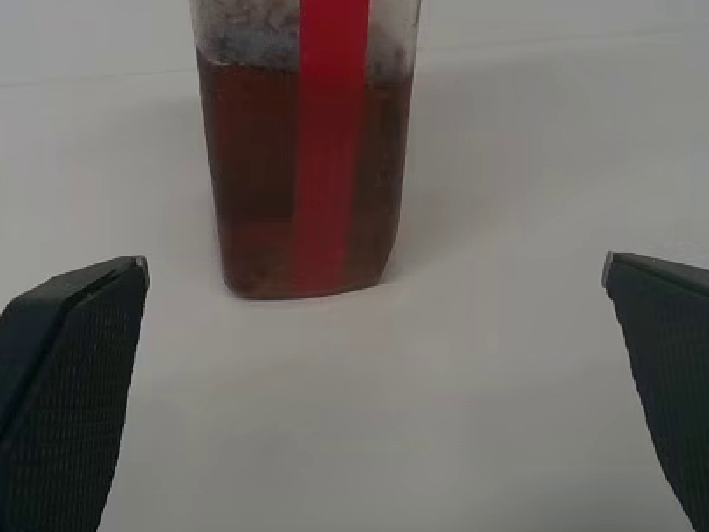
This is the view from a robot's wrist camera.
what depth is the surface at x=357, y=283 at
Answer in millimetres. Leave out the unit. 168
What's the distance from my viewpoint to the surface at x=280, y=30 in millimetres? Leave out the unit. 127
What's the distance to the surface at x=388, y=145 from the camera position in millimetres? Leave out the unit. 148
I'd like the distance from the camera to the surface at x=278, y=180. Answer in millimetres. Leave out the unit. 146
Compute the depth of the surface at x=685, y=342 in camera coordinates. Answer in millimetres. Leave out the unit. 85
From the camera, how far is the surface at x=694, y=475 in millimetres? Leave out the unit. 84
